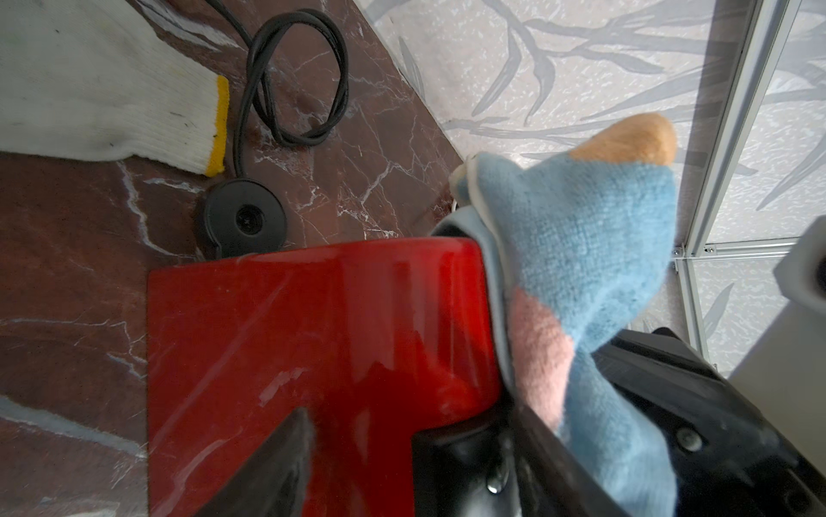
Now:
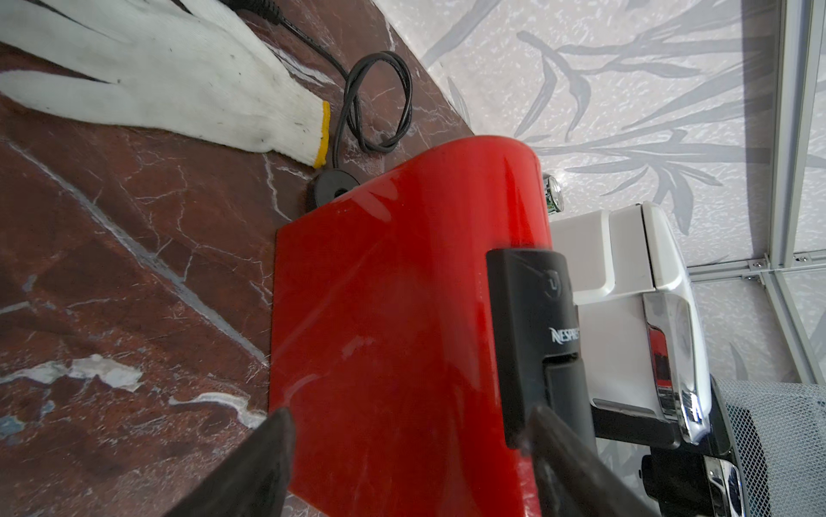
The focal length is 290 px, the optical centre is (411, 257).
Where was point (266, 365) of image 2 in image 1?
[143, 456]
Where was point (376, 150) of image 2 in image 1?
[299, 143]
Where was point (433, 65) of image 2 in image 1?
[382, 19]
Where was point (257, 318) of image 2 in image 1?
[125, 400]
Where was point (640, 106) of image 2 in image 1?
[601, 98]
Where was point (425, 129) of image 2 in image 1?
[369, 107]
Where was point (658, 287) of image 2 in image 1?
hidden
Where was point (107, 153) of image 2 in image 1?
out of view
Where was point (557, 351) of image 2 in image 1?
moved
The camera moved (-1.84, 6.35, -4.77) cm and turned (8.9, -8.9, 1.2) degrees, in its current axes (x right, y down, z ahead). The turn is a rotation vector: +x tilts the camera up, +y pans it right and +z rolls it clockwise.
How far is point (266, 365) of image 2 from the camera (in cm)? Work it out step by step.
Match in image 1: (143, 456)
Lens distortion: small, but non-square pixels can throw off triangulation
Depth by eye: about 22.3 cm
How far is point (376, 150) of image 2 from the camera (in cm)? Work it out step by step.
Match in image 1: (299, 143)
Lens distortion: small
Corrected for the turn = (299, 143) rotated by (-8.9, 8.9, -1.2) degrees = (350, 198)
Parallax in y = 198 - 150 = 48 px
Pixels from centre = 198 - 257 = -59 px
Depth = (focal length * move down - pixels from centre * move ahead) / parallax = (290 * 6.35 - (-59) * (-4.77)) / 48 = (1841.5 - 281.43) / 48 = 1560.07 / 48 = 32.5 cm
